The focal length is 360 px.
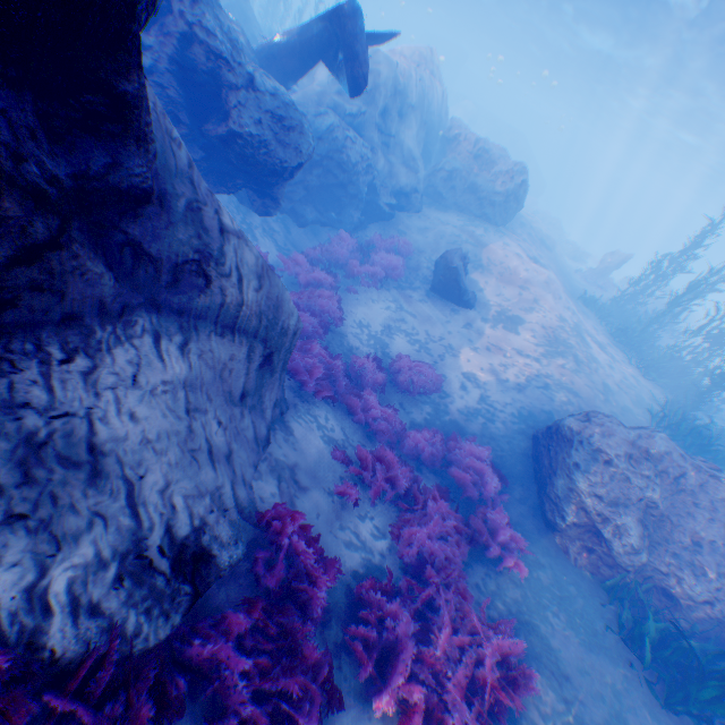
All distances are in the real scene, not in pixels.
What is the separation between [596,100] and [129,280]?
5562 cm

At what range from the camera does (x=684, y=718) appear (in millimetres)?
5742

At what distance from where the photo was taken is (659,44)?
22594 mm

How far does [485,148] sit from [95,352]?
2027cm

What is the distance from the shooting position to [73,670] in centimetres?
239

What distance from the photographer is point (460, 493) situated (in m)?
7.61

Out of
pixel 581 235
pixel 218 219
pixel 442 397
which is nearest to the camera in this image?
pixel 218 219

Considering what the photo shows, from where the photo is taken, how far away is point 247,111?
7.58 m

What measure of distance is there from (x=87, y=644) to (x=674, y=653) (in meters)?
8.36

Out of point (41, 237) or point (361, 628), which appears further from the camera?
point (361, 628)

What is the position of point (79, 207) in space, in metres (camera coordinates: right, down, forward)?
(-2.14, -1.17, 2.75)

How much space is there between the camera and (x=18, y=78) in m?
2.10

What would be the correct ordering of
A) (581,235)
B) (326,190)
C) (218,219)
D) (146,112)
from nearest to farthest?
(146,112), (218,219), (326,190), (581,235)

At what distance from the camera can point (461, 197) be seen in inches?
683

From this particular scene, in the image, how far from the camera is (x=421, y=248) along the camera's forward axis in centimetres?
1507

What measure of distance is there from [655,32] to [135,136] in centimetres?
3243

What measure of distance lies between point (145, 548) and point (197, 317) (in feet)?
7.70

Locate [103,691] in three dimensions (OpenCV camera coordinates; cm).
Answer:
(-171, 218, 240)

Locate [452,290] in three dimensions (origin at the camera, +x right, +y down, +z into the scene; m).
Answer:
(3.16, -2.52, 12.71)

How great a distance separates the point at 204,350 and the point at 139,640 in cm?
267

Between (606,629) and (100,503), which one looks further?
(606,629)

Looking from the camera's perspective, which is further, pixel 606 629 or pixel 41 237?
pixel 606 629

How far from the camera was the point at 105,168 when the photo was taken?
9.03 ft
